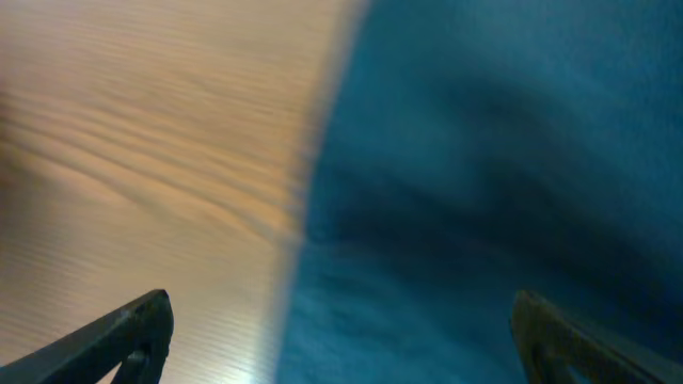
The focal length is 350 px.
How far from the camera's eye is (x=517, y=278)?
19.9cm

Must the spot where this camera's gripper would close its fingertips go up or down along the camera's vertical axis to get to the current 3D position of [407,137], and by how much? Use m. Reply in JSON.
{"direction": "up", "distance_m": 0.071}

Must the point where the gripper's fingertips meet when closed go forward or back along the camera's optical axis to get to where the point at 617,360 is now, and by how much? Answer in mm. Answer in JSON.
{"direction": "back", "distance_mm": 33}

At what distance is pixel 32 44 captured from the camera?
0.288 metres

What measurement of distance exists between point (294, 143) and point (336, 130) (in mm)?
31

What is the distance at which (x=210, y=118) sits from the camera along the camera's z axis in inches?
9.86

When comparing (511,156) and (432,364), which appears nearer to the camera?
(432,364)

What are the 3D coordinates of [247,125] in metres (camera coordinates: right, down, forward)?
(-0.065, -0.046, 0.246)

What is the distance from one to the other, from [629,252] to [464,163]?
0.105 m

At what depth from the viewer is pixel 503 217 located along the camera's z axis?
0.211 meters

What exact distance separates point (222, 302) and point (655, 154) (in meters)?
0.284

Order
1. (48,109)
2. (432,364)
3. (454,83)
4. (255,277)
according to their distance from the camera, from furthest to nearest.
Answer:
(48,109), (454,83), (255,277), (432,364)

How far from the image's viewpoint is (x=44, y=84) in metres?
0.273

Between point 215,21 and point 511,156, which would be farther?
point 215,21

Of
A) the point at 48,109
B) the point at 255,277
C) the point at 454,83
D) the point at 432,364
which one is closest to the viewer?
the point at 432,364

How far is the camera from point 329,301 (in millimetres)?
204

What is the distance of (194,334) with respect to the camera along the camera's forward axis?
0.205 meters

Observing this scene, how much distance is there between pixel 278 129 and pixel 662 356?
0.257 meters

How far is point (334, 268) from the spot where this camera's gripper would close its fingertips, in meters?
0.116

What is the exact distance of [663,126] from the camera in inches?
8.66

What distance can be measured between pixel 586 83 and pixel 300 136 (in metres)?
0.199

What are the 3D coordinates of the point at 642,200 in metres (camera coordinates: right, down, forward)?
(0.184, 0.006, 0.207)

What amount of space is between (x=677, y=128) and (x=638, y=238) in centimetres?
8.1

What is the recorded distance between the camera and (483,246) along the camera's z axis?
8.13 inches

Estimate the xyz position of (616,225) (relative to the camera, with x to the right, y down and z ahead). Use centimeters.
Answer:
(16.5, 2.1, 20.4)

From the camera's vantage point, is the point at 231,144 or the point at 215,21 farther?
the point at 215,21

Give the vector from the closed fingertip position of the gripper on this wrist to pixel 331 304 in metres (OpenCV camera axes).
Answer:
(-0.004, 0.032, 0.109)
